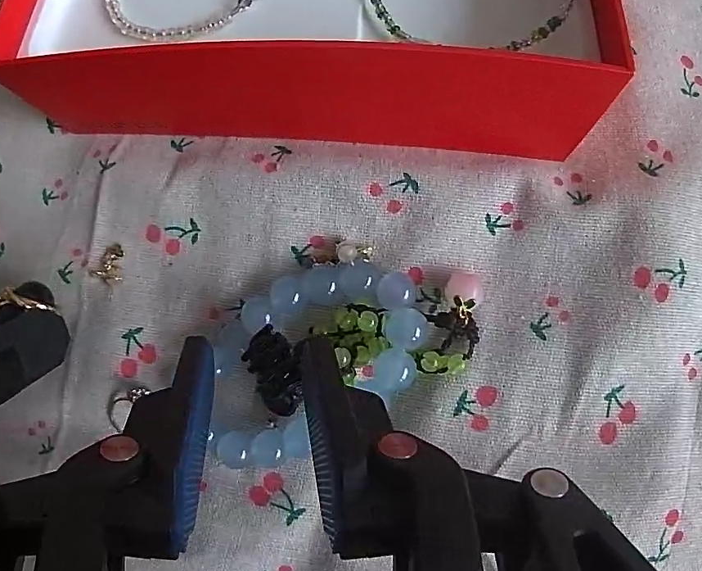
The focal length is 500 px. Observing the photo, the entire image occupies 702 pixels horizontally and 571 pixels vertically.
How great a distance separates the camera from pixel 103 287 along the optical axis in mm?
157

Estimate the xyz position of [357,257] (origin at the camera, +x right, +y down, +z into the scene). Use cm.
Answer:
(0.2, -0.8, 15.3)

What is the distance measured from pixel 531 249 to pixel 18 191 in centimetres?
18.5

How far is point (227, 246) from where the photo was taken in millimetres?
156

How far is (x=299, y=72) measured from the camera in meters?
0.112

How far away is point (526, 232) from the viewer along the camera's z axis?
14.5 cm

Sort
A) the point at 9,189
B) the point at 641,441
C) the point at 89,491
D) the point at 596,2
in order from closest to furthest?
the point at 89,491, the point at 596,2, the point at 641,441, the point at 9,189

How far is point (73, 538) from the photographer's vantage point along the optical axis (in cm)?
5.6

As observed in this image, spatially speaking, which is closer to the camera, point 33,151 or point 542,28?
point 542,28

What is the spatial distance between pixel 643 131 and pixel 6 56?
20.8 cm

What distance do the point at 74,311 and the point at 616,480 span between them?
0.187m

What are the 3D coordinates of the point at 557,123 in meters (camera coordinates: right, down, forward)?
(0.057, -0.041, 0.122)

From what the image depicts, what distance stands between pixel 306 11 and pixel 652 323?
5.43 inches

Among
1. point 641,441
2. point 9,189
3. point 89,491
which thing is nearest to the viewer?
point 89,491

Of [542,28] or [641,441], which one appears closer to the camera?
[542,28]

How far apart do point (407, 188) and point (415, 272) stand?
25 millimetres

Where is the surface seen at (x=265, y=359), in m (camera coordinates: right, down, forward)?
(-0.025, 0.022, 0.147)

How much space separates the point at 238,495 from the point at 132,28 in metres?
0.149

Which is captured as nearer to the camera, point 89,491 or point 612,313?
point 89,491

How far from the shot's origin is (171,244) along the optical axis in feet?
0.517

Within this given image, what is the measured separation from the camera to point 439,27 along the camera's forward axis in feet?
0.396

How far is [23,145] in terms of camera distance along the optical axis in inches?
6.45

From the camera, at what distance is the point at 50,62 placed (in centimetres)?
11.1
